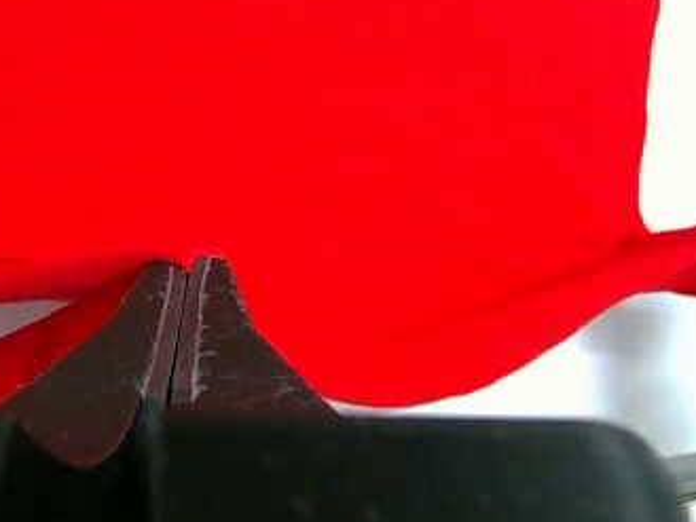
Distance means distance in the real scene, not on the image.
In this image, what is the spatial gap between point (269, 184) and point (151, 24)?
3.66 inches

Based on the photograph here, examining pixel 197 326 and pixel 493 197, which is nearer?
pixel 197 326

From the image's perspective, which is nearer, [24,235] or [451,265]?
[24,235]

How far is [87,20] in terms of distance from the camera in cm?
30.9

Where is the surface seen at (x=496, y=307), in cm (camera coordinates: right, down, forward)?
(8.4, 2.6, 50.8)

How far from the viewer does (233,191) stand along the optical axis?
0.368 metres

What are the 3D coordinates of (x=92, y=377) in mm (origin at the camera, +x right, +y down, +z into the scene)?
(-27, 13, 88)

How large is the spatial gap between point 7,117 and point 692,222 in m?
0.582

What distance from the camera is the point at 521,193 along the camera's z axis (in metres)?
0.528

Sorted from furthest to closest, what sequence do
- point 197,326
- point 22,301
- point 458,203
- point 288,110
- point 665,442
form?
point 665,442 > point 458,203 > point 288,110 > point 22,301 > point 197,326

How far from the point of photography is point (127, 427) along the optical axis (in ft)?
0.245

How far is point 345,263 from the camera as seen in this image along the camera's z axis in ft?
1.378

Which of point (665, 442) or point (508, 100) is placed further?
point (665, 442)

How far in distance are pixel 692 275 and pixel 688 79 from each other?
243mm

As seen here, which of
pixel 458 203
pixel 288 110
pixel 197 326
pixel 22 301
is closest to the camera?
pixel 197 326

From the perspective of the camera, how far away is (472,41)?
0.487 meters

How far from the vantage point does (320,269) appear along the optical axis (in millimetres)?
408

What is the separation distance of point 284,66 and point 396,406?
0.183 m

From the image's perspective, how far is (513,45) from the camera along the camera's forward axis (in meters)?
0.517

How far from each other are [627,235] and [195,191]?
0.364 metres

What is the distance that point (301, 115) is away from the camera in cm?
39.5

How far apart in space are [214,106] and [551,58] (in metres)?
0.273

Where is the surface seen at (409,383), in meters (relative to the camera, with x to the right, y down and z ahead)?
(0.030, 0.063, 0.450)
